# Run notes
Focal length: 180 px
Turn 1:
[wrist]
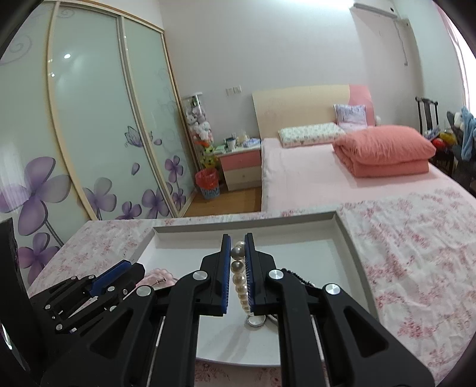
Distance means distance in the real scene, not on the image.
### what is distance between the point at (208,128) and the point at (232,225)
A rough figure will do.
2.0m

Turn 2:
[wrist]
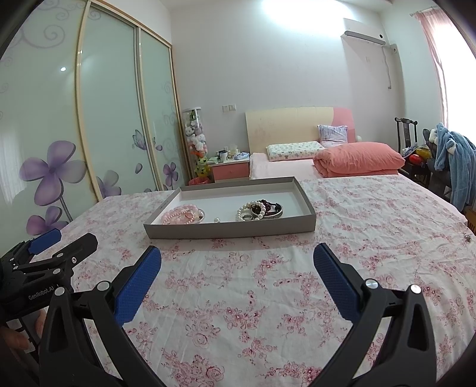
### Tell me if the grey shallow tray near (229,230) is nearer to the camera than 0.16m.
no

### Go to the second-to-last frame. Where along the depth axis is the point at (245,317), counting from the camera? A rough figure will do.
Around 0.2m.

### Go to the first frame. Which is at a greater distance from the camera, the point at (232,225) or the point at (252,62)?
That's the point at (252,62).

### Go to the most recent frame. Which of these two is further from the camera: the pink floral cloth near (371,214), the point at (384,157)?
Farther: the point at (384,157)

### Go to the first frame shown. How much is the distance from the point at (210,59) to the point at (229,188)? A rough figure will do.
Just about 1.6m.

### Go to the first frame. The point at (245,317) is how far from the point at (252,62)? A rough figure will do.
About 2.3m, straight-line.

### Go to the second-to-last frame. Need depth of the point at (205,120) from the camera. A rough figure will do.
Its depth is about 2.0m.

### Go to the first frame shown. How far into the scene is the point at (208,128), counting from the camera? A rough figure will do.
2.1m or so.

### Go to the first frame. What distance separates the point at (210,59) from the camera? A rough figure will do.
1.8m or so.

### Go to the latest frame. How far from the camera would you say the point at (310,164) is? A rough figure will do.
Approximately 1.7m.

